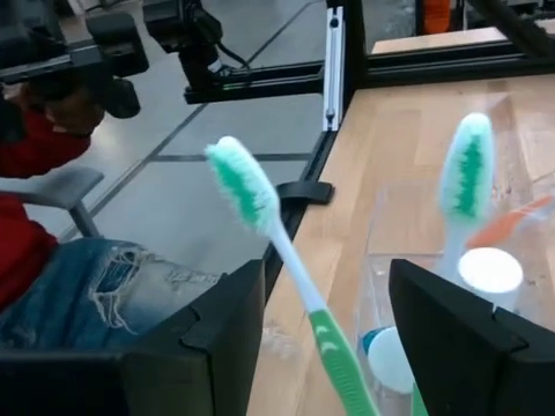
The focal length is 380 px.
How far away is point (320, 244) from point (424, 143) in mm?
165

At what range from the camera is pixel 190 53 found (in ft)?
1.838

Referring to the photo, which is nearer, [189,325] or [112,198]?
[189,325]

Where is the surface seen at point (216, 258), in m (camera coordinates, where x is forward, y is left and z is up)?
(1.522, 0.243, -0.203)

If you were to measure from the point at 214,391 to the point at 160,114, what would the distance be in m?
3.103

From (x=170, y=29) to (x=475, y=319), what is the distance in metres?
0.559

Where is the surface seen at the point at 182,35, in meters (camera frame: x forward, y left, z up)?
(0.531, 0.134, 0.243)

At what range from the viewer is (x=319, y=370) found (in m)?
0.225

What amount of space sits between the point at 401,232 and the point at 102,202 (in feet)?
6.937

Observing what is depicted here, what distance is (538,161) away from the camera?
1.034 feet

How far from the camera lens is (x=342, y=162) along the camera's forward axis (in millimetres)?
388

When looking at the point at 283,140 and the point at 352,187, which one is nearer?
the point at 352,187

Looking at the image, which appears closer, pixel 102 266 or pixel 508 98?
pixel 508 98

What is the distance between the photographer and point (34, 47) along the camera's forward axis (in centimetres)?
31.5

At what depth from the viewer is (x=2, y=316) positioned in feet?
1.626

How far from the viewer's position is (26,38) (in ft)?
1.015

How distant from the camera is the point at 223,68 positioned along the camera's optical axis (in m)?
0.618
